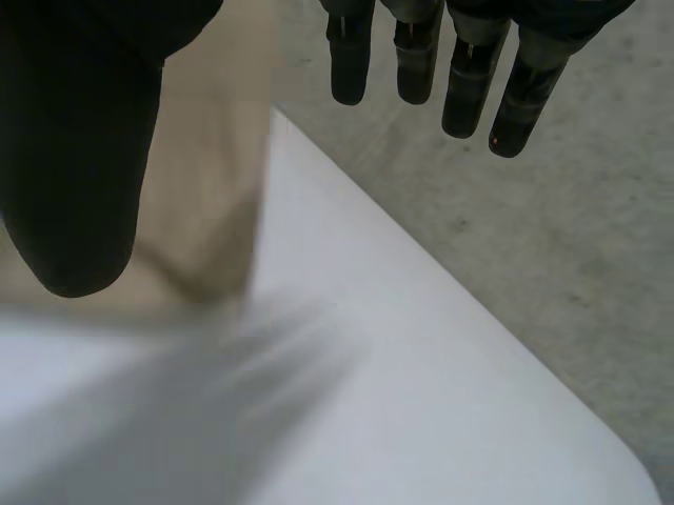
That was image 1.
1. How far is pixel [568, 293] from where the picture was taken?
About 630 millimetres
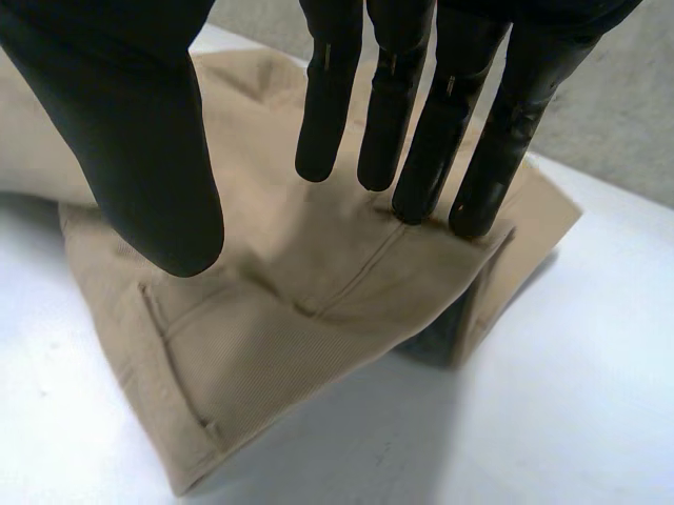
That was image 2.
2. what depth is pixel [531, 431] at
About 165 millimetres
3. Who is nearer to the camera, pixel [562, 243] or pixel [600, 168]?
Pixel [562, 243]
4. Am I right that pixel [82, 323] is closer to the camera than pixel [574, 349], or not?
Yes
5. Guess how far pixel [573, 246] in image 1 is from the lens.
About 619 millimetres
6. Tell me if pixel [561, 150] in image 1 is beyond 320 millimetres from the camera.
Yes
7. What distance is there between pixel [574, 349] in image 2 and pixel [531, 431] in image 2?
About 74 millimetres
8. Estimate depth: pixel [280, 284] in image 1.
About 354 millimetres
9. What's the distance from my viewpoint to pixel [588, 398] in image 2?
About 190 millimetres
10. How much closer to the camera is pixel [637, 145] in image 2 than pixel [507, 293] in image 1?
140 millimetres
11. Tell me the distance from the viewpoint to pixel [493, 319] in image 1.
About 667 millimetres
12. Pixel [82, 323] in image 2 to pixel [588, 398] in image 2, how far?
About 219 millimetres
